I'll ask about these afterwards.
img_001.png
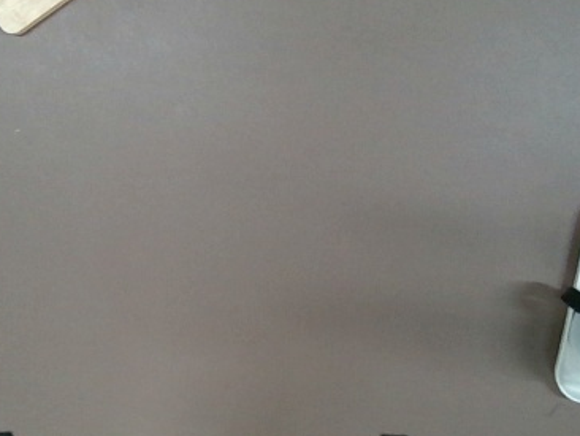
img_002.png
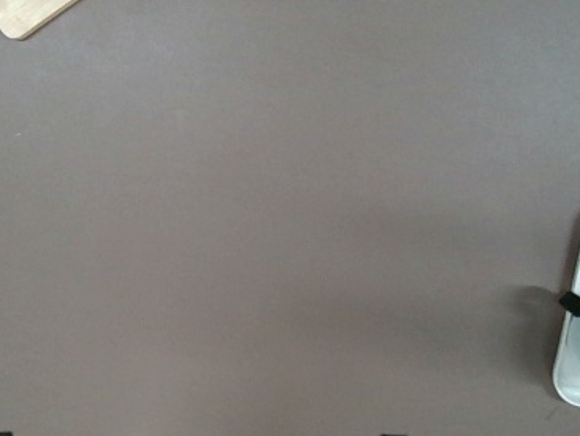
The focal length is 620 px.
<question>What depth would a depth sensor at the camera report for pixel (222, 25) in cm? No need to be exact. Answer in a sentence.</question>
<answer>It's 59 centimeters away.</answer>
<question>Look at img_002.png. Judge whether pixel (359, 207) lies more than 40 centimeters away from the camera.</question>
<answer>yes</answer>
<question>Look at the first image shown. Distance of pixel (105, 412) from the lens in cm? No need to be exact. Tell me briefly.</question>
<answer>About 64 centimeters from the camera.</answer>
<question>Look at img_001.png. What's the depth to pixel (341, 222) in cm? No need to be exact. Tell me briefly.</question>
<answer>Approximately 62 centimeters.</answer>
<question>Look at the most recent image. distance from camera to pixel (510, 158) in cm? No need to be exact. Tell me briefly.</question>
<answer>Looks like 62 centimeters.</answer>
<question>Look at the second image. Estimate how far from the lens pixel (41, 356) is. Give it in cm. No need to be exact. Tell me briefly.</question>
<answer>63 centimeters or so.</answer>
